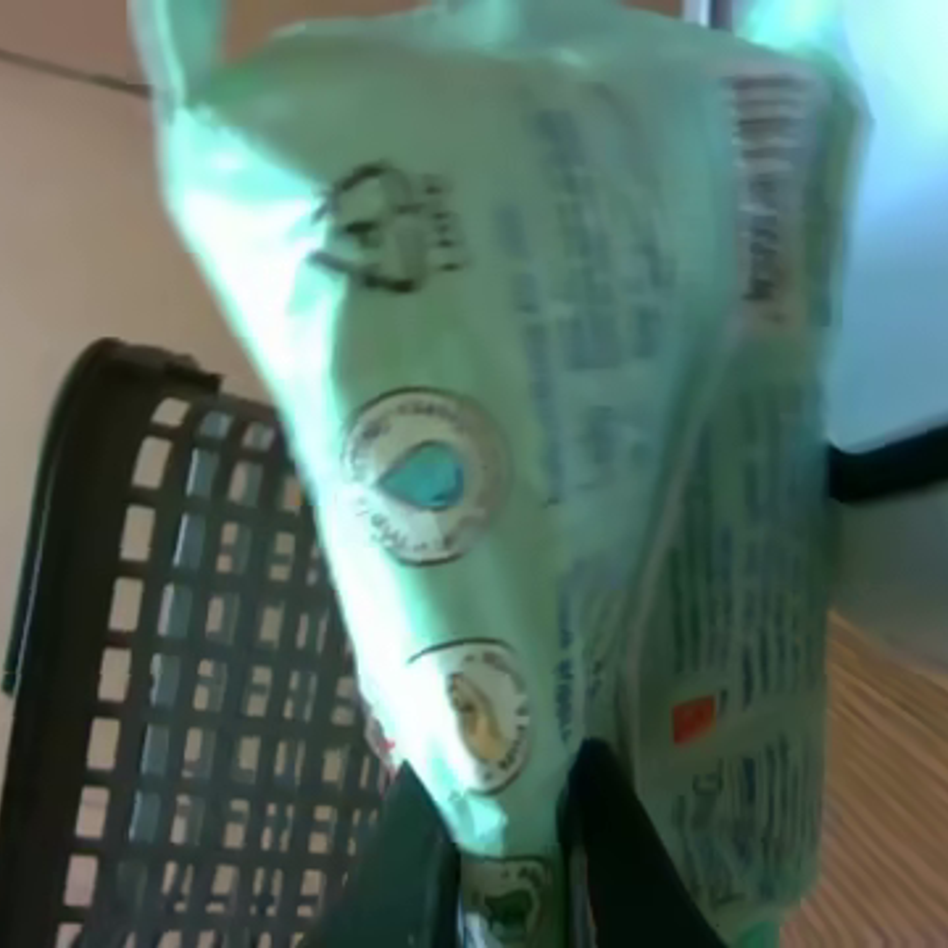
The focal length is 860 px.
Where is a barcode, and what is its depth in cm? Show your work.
Position in the image: (772, 96)
Edge pixels: (772, 72), (772, 325)
Span in the image = 325 - 72 = 253 px
Actual span ≈ 2.3 cm
Distance = focal length * actual span / span in the image = 860 * 2.3 / 253 = 7.8 cm
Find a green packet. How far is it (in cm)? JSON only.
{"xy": [504, 193], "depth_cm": 6.4}
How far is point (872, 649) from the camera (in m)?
0.196
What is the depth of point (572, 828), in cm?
7.5
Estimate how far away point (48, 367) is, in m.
0.841
